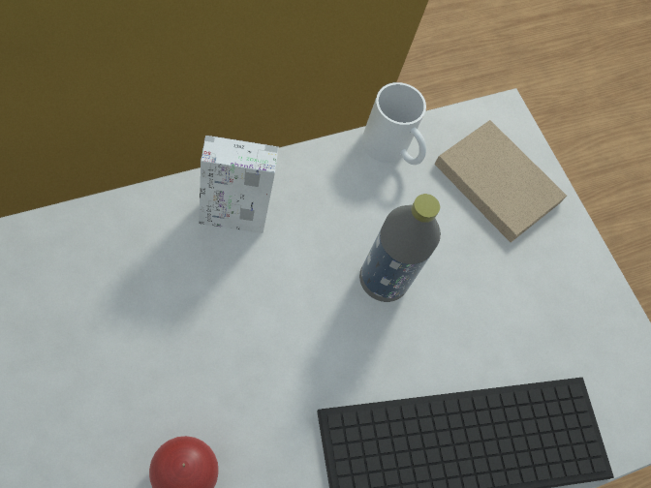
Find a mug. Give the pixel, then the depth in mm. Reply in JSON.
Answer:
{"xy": [390, 134], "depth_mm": 1084}

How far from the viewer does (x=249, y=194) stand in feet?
3.188

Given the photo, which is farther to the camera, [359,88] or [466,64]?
[466,64]

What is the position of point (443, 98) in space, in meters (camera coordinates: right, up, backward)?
(0.327, 0.405, -2.171)

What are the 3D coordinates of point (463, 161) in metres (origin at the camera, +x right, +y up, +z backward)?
(0.201, 0.121, -1.143)

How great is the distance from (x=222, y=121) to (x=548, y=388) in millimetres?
848

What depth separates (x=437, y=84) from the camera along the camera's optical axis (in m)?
2.189

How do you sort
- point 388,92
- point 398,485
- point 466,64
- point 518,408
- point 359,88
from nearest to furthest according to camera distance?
1. point 398,485
2. point 518,408
3. point 388,92
4. point 359,88
5. point 466,64

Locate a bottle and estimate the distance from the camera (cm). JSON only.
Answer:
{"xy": [401, 249], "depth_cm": 91.7}

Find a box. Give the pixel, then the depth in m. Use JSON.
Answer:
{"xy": [235, 183], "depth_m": 0.951}

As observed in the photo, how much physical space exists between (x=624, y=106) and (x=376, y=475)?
1.685 m

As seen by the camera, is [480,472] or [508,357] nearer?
[480,472]

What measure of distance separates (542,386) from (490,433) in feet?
0.327

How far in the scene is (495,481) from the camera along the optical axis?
95.4cm

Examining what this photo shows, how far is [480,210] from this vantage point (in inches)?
44.68

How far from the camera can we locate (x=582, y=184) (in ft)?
6.951

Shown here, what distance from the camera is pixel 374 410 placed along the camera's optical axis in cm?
96.8

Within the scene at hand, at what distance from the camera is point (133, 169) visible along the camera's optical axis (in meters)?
1.586

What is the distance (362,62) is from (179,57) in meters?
0.401

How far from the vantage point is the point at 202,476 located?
33.57 inches
